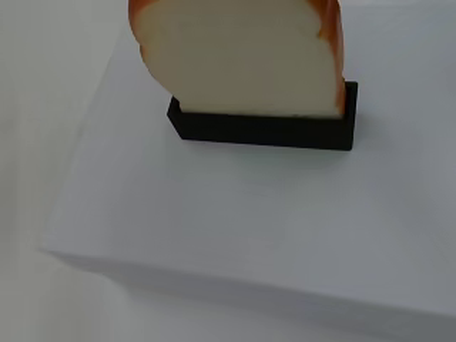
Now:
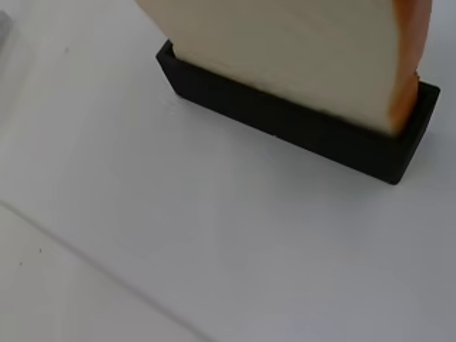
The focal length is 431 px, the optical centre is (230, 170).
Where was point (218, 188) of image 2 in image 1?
[218, 202]
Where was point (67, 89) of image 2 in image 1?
[56, 168]
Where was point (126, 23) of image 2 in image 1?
[87, 102]
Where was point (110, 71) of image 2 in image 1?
[89, 144]
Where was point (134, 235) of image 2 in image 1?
[165, 260]
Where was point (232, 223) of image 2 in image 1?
[239, 222]
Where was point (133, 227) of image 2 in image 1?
[161, 254]
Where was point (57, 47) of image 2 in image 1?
[33, 138]
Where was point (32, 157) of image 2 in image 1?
[48, 232]
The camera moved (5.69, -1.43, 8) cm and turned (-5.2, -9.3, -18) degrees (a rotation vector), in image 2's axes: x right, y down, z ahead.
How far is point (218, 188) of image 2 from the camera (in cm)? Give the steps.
In image 1: (218, 202)
Lens distortion: small
With the camera's turn undone = (218, 202) rotated by (5.2, 9.3, 18) degrees = (284, 169)
Disparity in x = 284 - 218 = 66 px
Pixels from centre = 284 - 230 = 54 px
Depth = (focal length · move right - pixels from centre · move ahead) / disparity = (431 · 5.69 - 54 · 8) / 66 = (2452.39 - 432) / 66 = 2020.39 / 66 = 30.6 cm
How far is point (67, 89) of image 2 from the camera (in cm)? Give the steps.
In image 1: (56, 168)
Lens distortion: small
With the camera's turn undone = (56, 168) rotated by (5.2, 9.3, 18) degrees = (145, 89)
Disparity in x = 145 - 67 = 78 px
Pixels from centre = 145 - 230 = -85 px
Depth = (focal length · move right - pixels from centre · move ahead) / disparity = (431 · 5.69 - (-85) · 8) / 78 = (2452.39 - (-680)) / 78 = 3132.39 / 78 = 40.2 cm
